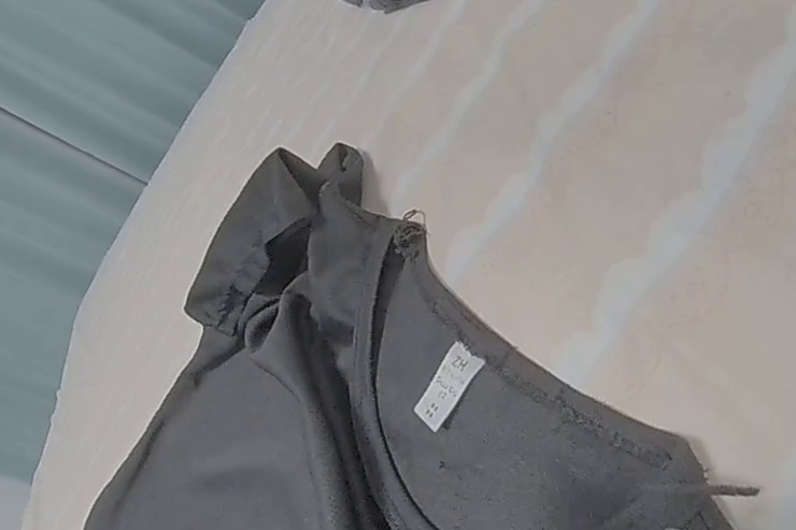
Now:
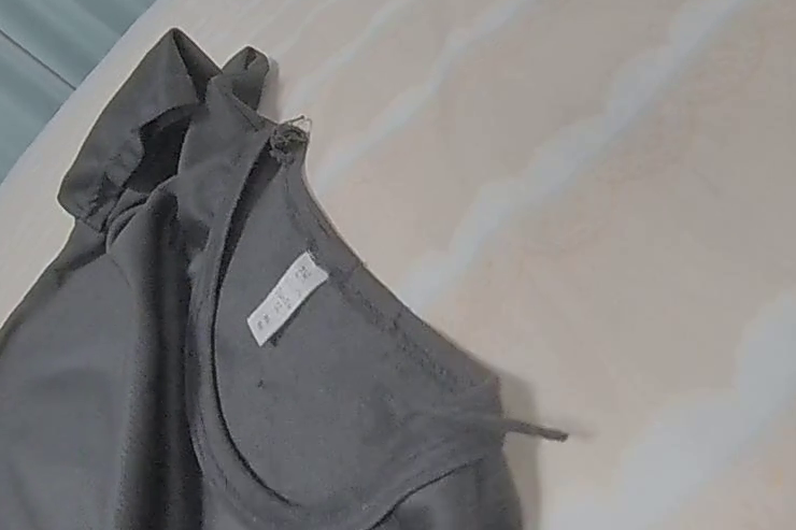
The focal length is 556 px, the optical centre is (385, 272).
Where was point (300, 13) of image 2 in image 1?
[376, 100]
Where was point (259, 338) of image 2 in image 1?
[431, 424]
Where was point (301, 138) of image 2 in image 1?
[419, 231]
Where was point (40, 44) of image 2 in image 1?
[96, 143]
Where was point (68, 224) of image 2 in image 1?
[196, 331]
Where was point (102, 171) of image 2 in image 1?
[228, 283]
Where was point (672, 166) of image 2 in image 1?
[774, 232]
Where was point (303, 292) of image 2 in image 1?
[465, 380]
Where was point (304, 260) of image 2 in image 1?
[458, 350]
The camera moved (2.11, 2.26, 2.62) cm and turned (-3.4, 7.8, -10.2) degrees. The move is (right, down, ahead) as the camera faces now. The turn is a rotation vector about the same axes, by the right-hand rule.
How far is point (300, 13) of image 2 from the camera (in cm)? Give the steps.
Same point in image 1: (376, 100)
Lens distortion: too large to triangulate
Depth by eye ≈ 33.5 cm
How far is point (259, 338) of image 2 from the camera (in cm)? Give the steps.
Same point in image 1: (431, 424)
Lens distortion: small
Without the rotation = (431, 424) rotated by (3.4, -7.8, 10.2) degrees = (331, 388)
Parallax in x = 331 − 259 = 72 px
Pixels from centre = 331 − 385 = -54 px
Depth = (focal length × move right − pixels from centre × move ahead) / parallax = (556 × 2.11 − (-54) × 2.62) / 72 = (1173.16 − (-141.48)) / 72 = 1314.64 / 72 = 18.3 cm
